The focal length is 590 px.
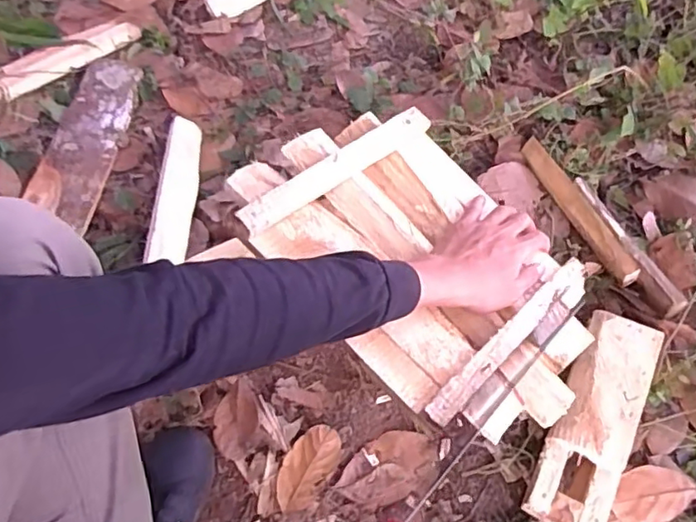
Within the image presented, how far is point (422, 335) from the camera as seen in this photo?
0.538 meters

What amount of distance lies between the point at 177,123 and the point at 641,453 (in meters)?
0.820

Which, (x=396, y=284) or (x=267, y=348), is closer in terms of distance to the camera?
(x=267, y=348)

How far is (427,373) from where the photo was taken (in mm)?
520

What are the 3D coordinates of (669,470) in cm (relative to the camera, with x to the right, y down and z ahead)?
(39.5, 25.8, 67.7)

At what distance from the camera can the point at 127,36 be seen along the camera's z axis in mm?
1003

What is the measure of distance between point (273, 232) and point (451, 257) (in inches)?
6.65

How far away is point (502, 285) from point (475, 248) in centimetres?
4.4

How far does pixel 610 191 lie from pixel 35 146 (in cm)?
85.8

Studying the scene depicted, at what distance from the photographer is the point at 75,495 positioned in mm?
497

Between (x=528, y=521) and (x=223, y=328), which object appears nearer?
(x=223, y=328)

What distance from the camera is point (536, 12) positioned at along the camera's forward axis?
1016mm

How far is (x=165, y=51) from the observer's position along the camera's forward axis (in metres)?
1.001

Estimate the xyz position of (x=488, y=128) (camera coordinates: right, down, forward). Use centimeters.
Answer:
(21.5, -20.2, 87.5)

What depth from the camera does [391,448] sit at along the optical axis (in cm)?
74.7

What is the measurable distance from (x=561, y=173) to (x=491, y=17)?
0.330 meters

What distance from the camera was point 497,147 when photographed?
92.3 cm

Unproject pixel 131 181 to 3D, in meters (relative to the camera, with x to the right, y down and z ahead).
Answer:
(-0.311, -0.116, 0.913)

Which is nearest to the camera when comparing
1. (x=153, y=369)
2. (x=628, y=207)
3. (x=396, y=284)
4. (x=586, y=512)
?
(x=153, y=369)

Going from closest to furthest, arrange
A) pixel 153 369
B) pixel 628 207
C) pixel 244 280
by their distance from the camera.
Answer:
pixel 153 369 → pixel 244 280 → pixel 628 207

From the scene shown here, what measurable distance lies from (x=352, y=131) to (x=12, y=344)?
0.427 m

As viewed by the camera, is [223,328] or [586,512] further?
[586,512]

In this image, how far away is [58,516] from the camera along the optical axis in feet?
1.640
